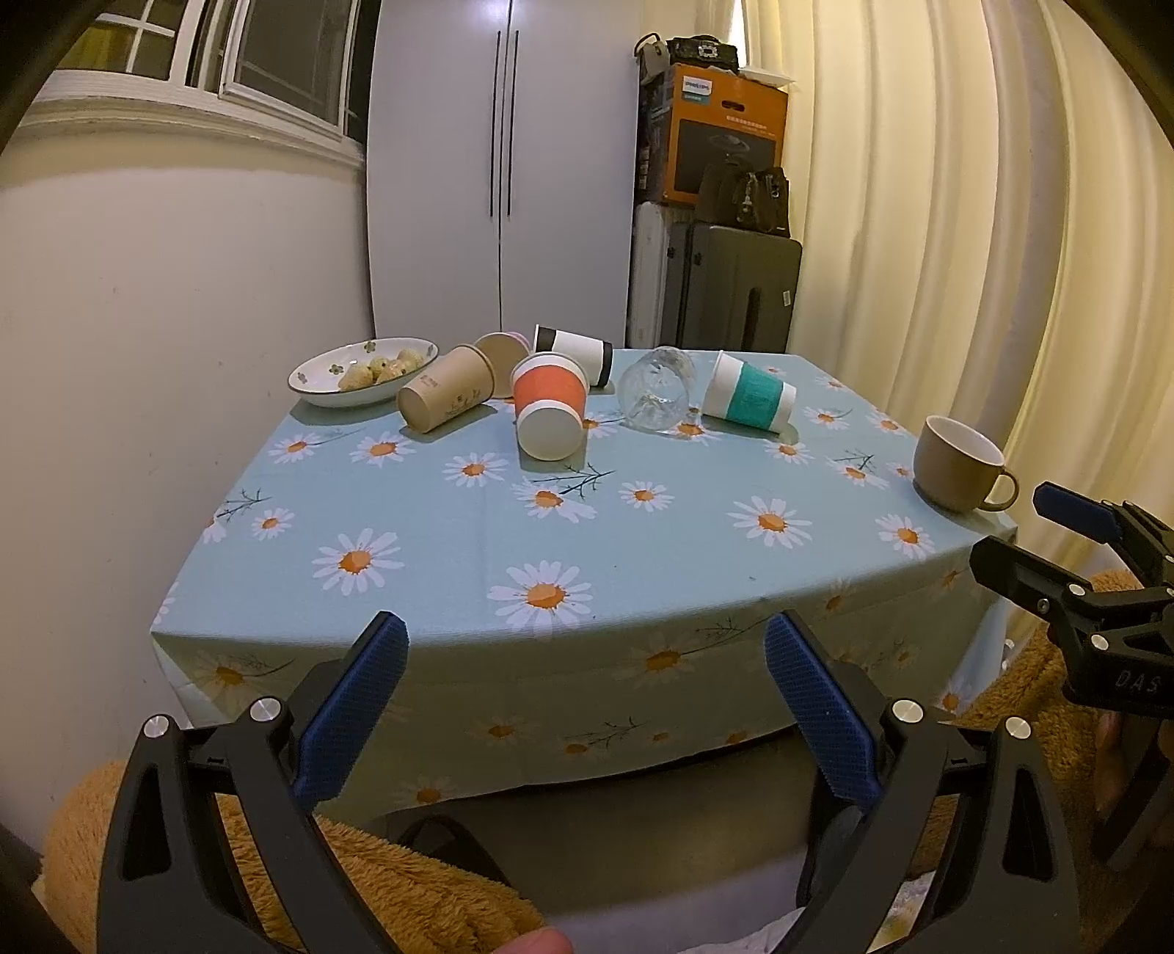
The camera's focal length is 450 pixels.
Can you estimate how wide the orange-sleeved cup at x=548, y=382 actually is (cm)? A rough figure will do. roughly 6 cm
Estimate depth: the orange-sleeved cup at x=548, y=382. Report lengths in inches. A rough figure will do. roughly 15 in
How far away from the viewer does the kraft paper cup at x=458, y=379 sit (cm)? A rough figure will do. roughly 42 cm
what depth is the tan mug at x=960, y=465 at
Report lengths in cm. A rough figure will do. roughly 31 cm
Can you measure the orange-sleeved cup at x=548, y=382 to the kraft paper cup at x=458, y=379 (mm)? roughly 100 mm
